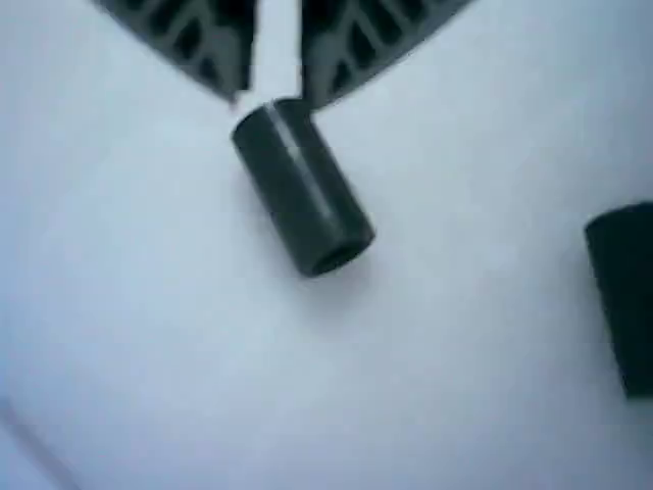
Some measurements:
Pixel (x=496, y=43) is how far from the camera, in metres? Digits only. 0.241
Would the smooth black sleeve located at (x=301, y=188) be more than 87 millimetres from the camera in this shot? yes
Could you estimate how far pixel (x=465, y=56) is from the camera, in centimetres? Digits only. 24.0
